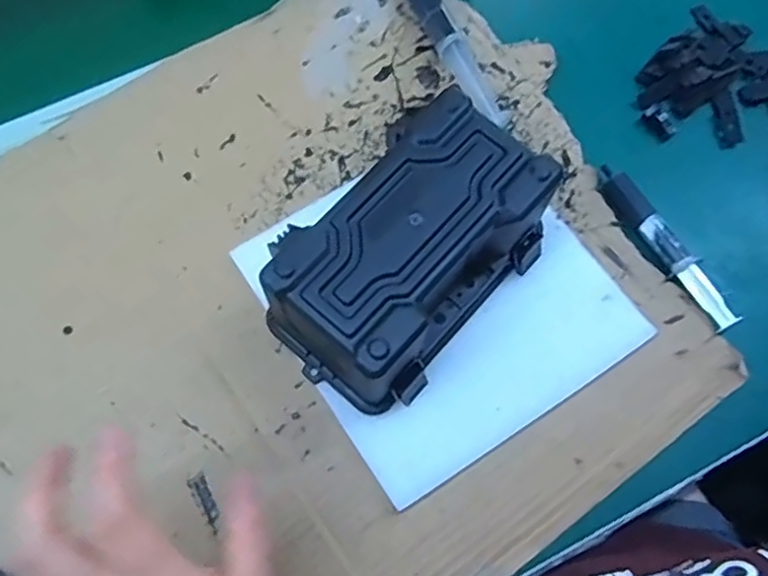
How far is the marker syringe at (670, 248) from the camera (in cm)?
42.4
